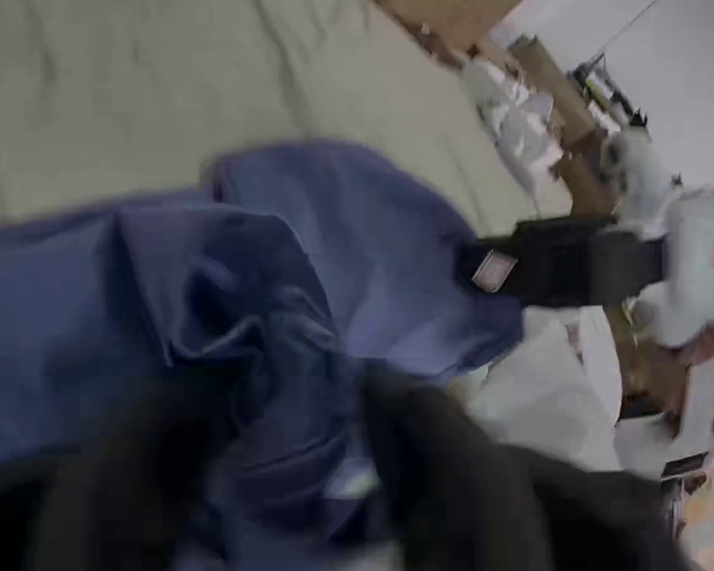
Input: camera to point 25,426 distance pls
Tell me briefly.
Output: Maybe 0.087 metres.
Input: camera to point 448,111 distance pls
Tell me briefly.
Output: Maybe 0.519 metres.
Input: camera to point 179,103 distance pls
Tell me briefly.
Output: Maybe 0.189 metres.
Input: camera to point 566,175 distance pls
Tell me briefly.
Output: Maybe 1.184 metres.
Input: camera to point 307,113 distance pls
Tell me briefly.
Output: Maybe 0.272 metres.
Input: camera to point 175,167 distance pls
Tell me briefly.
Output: Maybe 0.173 metres.
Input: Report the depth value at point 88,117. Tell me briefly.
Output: 0.144 metres or so.
